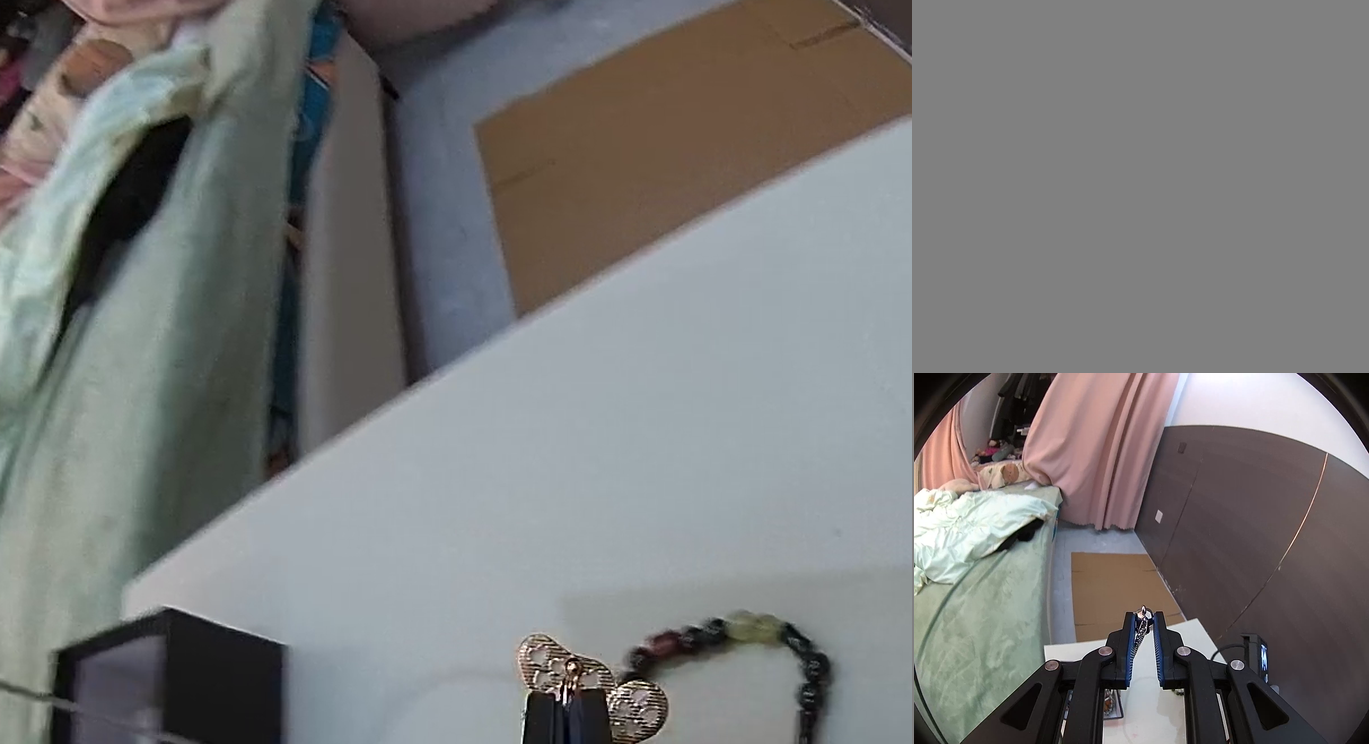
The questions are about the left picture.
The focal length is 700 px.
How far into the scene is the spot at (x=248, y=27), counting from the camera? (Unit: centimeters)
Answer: 100.0 cm.
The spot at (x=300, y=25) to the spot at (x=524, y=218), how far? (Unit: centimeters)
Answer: 55.5 cm.
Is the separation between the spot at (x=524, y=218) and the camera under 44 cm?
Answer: Nope.
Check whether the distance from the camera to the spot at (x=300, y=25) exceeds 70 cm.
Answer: Yep.
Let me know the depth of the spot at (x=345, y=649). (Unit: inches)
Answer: 9.1 in.
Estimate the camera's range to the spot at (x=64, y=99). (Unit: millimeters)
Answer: 1439 mm.
